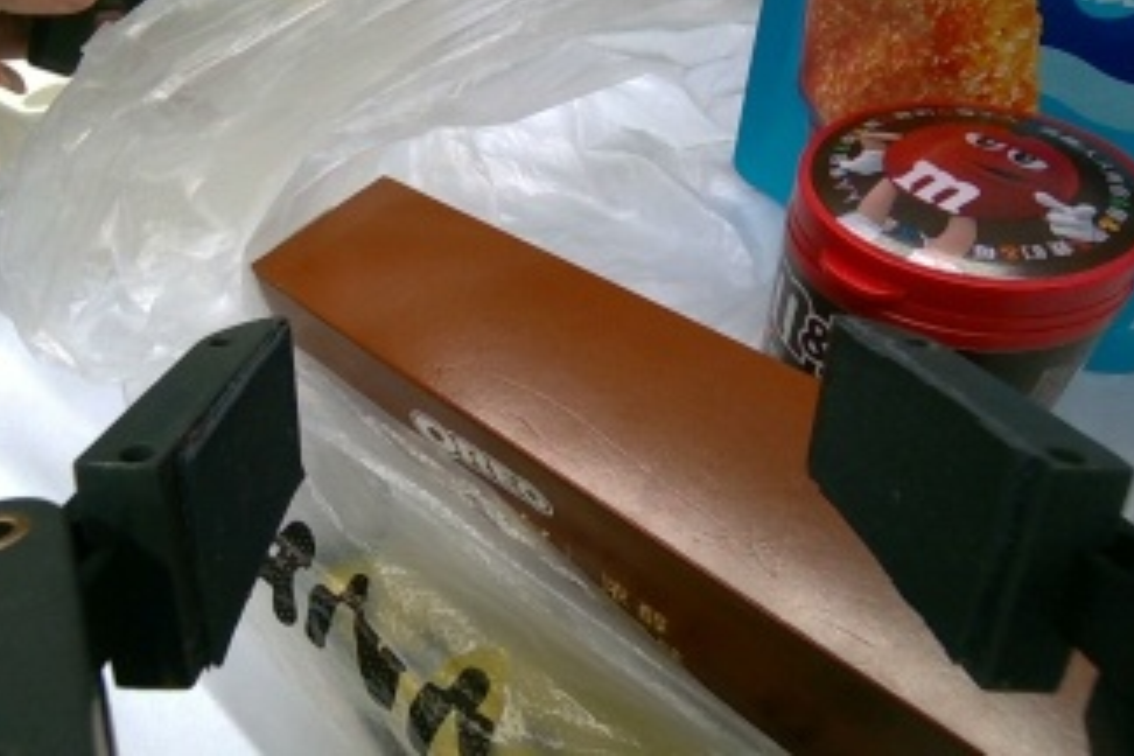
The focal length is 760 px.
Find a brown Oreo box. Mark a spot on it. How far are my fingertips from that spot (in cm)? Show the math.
Where the fingertips would meet: pixel (548, 394), depth ~ 11.2 cm
Brown Oreo box: pixel (589, 442), depth ~ 14.1 cm
Ahead = object depth - fingertip depth = 14.1 - 11.2 = 2.9 cm
Right of the fingertips ~ 1.0 cm
Down from the fingertips ~ 1.1 cm
Distance = sqrt(ahead**2 + right**2 + down**2) = sqrt(2.9**2 + 1.0**2 + 1.1**2) = 3.3 cm
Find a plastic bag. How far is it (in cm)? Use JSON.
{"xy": [344, 110], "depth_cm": 22.3}
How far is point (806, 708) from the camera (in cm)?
12.0
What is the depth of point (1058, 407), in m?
0.197
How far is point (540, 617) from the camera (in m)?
0.131
